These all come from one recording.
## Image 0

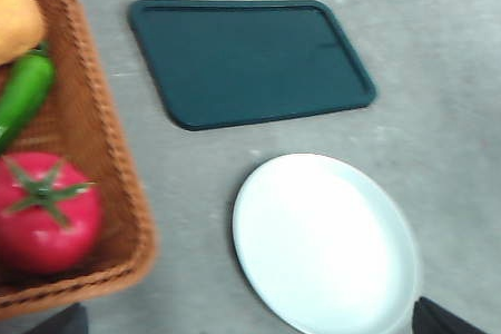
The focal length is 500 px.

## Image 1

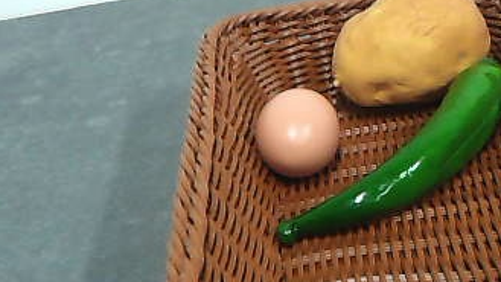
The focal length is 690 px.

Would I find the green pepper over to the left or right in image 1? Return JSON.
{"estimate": "right"}
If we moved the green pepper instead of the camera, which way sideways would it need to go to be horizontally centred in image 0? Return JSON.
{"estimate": "right"}
